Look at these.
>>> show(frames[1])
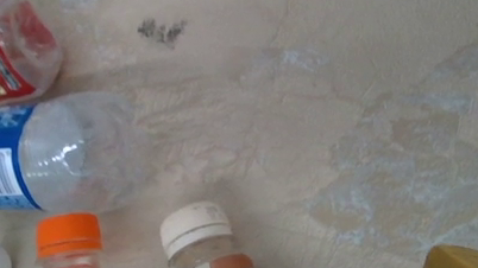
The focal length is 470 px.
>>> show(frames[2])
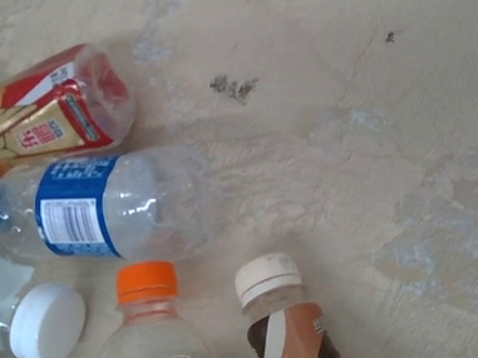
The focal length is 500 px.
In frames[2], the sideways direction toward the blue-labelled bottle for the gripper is left.
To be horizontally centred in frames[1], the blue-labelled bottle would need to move right.
